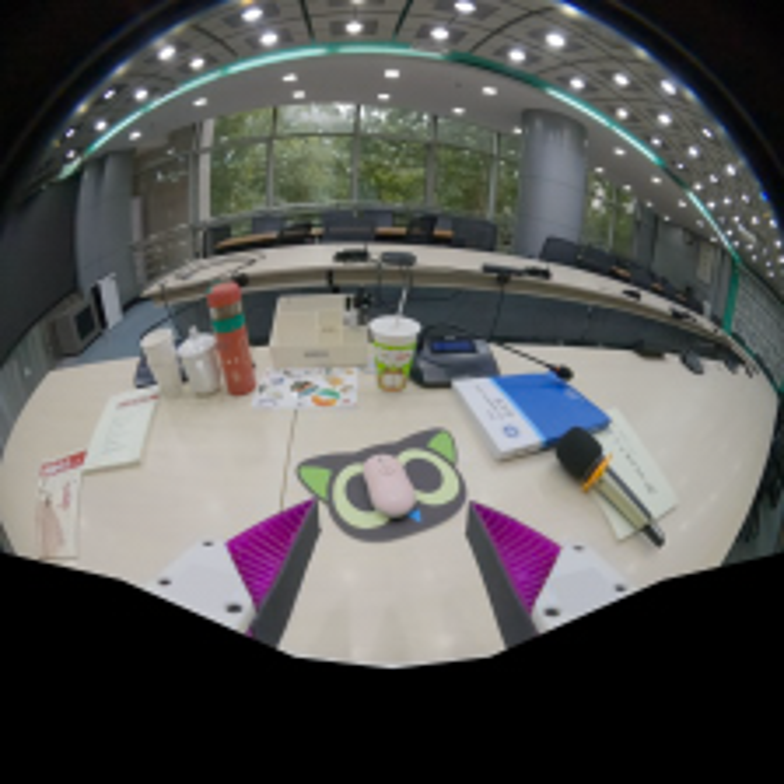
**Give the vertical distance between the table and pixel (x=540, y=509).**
0.0 centimeters

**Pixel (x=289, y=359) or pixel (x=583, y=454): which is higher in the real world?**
pixel (x=583, y=454)

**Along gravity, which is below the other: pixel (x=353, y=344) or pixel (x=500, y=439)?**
pixel (x=500, y=439)

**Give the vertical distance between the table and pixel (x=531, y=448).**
1.6 centimeters

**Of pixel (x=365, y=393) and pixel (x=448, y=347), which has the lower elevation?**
pixel (x=365, y=393)

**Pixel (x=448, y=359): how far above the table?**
3.8 centimeters

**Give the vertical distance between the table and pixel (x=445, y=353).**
4.3 centimeters

